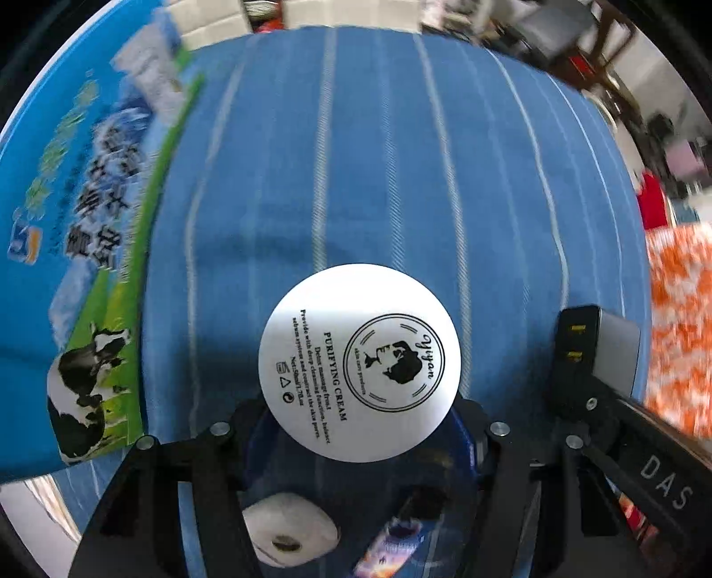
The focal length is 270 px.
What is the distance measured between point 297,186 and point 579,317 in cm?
16.4

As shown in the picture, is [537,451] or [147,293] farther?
[147,293]

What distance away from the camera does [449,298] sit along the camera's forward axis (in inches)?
4.99

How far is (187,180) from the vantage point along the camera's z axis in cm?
13.1

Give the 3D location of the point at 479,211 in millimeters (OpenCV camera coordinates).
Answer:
(65, -49, 131)

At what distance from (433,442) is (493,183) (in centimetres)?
14.5

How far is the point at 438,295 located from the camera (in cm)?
12.7

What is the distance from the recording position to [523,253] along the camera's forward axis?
0.423 feet

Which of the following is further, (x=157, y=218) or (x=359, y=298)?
(x=157, y=218)

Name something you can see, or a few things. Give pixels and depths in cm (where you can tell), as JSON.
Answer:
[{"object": "blue milk carton box", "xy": [67, 249]}, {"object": "round white cream jar", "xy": [359, 363], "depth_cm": 8.6}, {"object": "blue striped tablecloth", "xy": [356, 156], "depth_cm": 13.3}, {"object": "lighter", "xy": [392, 543]}]

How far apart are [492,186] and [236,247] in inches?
5.68

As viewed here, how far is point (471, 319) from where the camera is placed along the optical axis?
12.6 centimetres

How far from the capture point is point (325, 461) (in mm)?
119

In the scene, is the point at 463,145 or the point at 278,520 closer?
the point at 278,520

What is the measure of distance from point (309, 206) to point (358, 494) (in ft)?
0.50

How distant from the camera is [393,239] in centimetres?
12.9

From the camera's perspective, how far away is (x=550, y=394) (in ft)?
0.38

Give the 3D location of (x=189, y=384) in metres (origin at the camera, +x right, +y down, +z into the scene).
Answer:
(-0.089, 0.044, 0.121)
